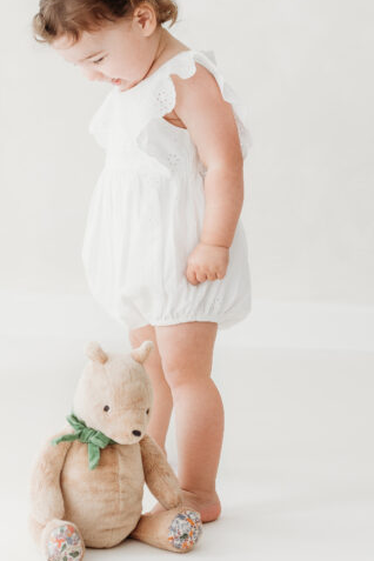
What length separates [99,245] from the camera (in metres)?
1.45

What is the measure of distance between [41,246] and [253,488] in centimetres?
125

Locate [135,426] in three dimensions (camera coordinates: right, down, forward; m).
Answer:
(-0.05, 0.15, 1.20)

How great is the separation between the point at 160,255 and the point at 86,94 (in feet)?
4.13

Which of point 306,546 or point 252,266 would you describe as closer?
point 306,546

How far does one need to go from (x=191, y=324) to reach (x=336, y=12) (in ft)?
4.29

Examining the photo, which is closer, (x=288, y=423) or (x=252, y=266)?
(x=288, y=423)

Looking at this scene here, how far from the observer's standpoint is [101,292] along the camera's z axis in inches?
56.9

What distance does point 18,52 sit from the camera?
8.37ft

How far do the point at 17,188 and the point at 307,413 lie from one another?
102cm

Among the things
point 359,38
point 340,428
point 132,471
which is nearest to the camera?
point 132,471

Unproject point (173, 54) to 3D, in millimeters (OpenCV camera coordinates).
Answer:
(-16, -285, 1393)

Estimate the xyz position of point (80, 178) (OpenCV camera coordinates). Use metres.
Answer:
(-0.25, -0.24, 2.57)

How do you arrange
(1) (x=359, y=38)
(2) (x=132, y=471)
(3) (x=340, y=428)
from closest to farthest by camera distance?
(2) (x=132, y=471) < (3) (x=340, y=428) < (1) (x=359, y=38)

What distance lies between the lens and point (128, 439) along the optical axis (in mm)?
1207

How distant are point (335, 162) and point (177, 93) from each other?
1185mm

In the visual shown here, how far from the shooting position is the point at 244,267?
1428 millimetres

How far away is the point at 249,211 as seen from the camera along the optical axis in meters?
2.52

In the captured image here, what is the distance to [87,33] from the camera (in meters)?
1.34

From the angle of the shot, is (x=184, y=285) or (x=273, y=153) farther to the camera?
(x=273, y=153)

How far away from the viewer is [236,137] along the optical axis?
4.51ft

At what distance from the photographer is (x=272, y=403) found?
6.40 feet

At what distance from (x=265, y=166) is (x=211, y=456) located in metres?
1.25
